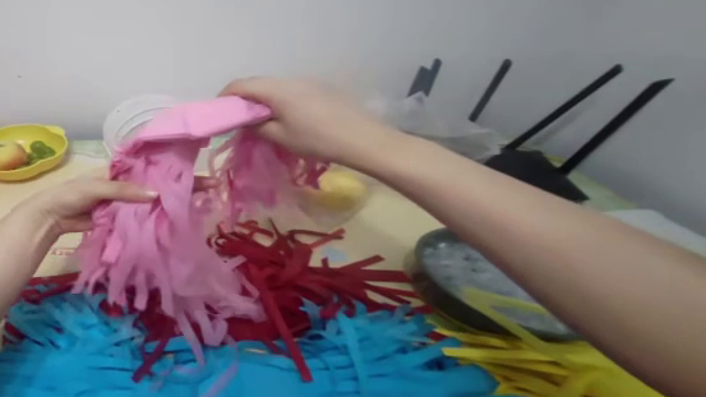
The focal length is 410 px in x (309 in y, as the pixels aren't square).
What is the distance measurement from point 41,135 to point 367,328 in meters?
0.610

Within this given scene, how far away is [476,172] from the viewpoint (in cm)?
31.8

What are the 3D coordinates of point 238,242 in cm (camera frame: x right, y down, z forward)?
(-12.6, 8.3, 56.7)

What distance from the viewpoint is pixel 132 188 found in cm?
28.6

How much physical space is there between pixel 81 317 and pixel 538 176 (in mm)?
809

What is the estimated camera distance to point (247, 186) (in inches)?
16.06

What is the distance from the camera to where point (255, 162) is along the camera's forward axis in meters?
0.383

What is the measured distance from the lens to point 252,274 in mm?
525

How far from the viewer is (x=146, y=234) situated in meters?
0.291

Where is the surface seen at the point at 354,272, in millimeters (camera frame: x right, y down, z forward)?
(0, 121, 615)

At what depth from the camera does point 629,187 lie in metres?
0.997

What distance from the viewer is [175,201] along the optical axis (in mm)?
290

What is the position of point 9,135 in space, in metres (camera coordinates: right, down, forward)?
(-0.570, -0.136, 0.588)

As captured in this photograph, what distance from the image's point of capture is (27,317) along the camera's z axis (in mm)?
381

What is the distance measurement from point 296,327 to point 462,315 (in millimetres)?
179
